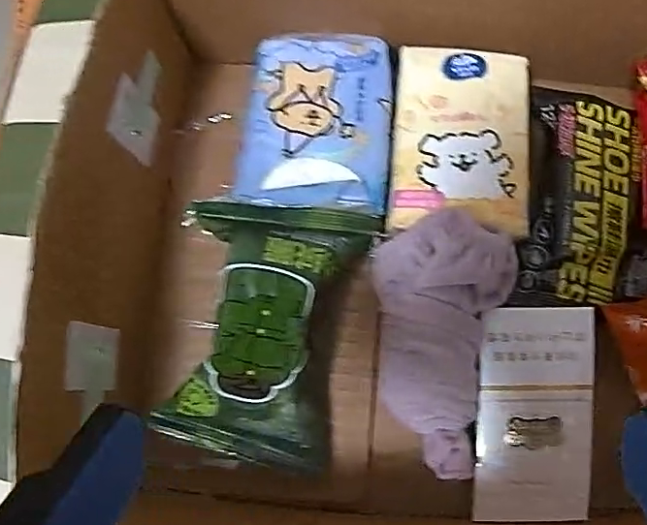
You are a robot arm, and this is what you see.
Operator: What's the distance to pixel (171, 505) from the camera position in millimetres?
Robot: 247 mm
Operator: Estimate, in the real 3D scene, the distance from pixel (72, 254) to pixel (564, 463). (Unit: millimetres)
Robot: 231 mm
Operator: distance from camera to pixel (350, 219) in millimetres?
Robot: 263 mm
Operator: How far is pixel (72, 254) from where the picture was taken in millimetres?
Robot: 228 mm
Operator: Tell which is farther away: pixel (56, 224) or pixel (307, 170).
Robot: Pixel (307, 170)
Operator: How far does pixel (564, 463) lie from the point of view of this shot in millimetres?
Robot: 244 mm
Operator: Work out how far pixel (480, 118) is from pixel (307, 170). (Unit: millimetres)
Robot: 83 mm
Operator: What depth would a depth sensor at the camera report for pixel (480, 118) in millimetres?
Robot: 256 mm
